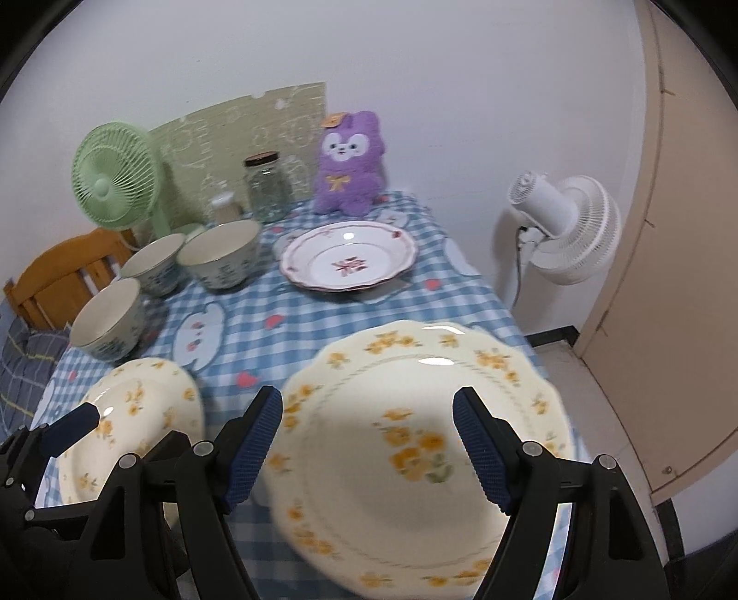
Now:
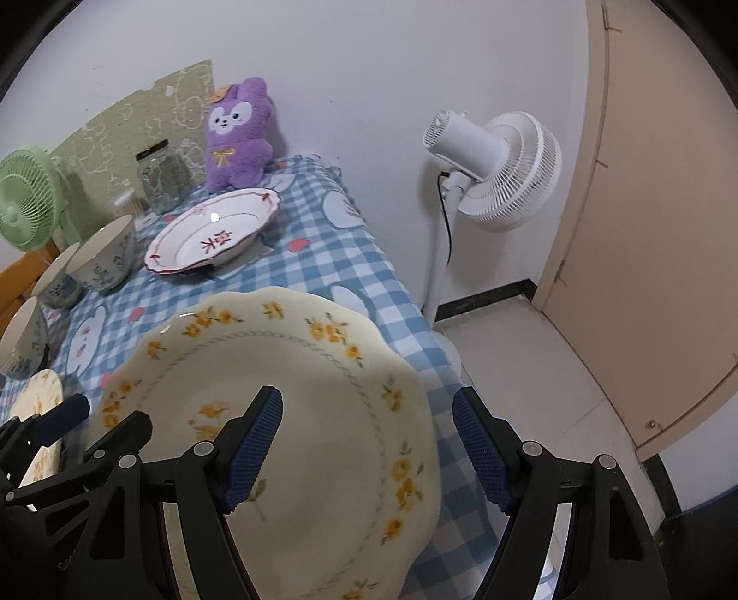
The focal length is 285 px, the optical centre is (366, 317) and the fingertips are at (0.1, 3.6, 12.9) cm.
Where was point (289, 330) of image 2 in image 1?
[460, 357]
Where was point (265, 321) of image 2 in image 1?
[441, 347]
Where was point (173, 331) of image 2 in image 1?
[356, 347]
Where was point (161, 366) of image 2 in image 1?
[342, 375]
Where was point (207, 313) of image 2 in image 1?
[390, 335]
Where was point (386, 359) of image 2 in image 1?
[537, 382]
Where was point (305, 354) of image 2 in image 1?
[472, 375]
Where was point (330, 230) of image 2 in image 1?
[456, 275]
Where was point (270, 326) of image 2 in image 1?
[445, 352]
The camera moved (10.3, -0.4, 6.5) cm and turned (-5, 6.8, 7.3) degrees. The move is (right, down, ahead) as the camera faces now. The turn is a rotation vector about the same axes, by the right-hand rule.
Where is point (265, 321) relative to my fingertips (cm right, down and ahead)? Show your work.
Match in image 1: (441, 347)
Lens distortion: small
Corrected for the turn = (441, 347) rotated by (5, -6.8, -7.3) degrees = (407, 314)
Disparity in x = 407 - 265 = 142 px
Pixels from centre = 407 - 366 = 41 px
Depth = (focal length · move right - pixels from centre · move ahead) / disparity = (285 · 10.3 - 41 · 6.5) / 142 = (2935.5 - 266.5) / 142 = 2669 / 142 = 18.8 cm
Right of the camera ≈ -7.0 cm
Down from the camera ≈ 0.3 cm
Offset = (right, down, depth) - fingertips = (-7.0, 0.3, 18.8) - (0.1, 3.6, 12.9) = (-7.1, -3.3, 5.9) cm
Between the fingers? no
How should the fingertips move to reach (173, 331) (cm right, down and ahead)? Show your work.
Match in image 1: (356, 347)
Lens distortion: too large to triangulate
Depth by eye ≈ 16.8 cm
Right of the camera ≈ -13.7 cm
Down from the camera ≈ 1.0 cm
Offset = (right, down, depth) - fingertips = (-13.7, 1.0, 16.8) - (0.1, 3.6, 12.9) = (-13.8, -2.6, 3.9) cm
Between the fingers? no
